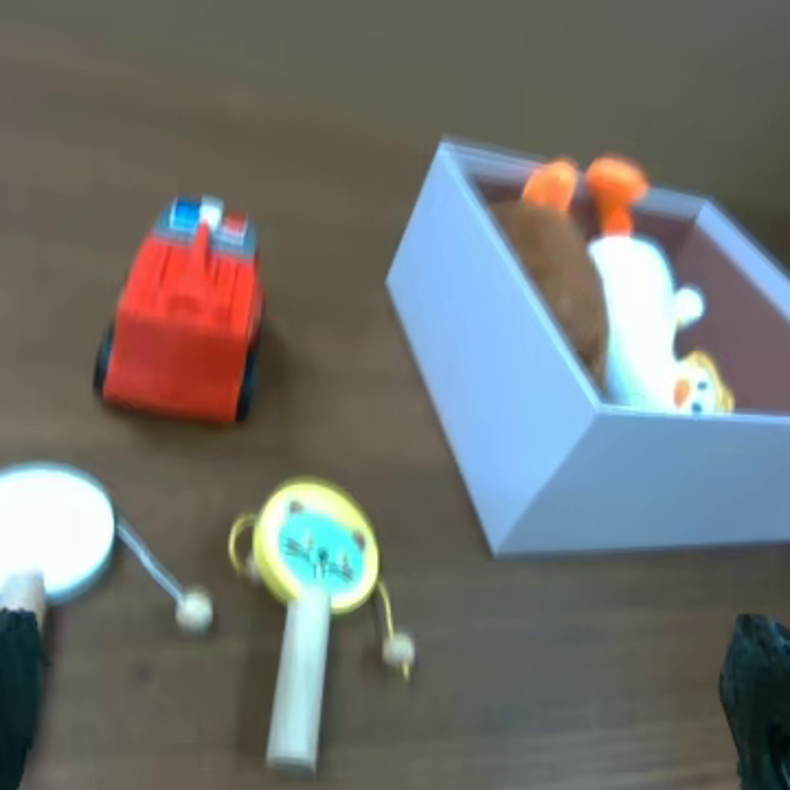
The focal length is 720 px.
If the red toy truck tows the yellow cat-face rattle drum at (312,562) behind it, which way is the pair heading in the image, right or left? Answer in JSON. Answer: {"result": "left"}
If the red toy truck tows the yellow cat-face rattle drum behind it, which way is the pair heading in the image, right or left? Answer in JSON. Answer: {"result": "left"}
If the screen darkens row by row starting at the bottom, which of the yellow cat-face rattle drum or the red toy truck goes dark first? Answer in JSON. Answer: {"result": "the yellow cat-face rattle drum"}
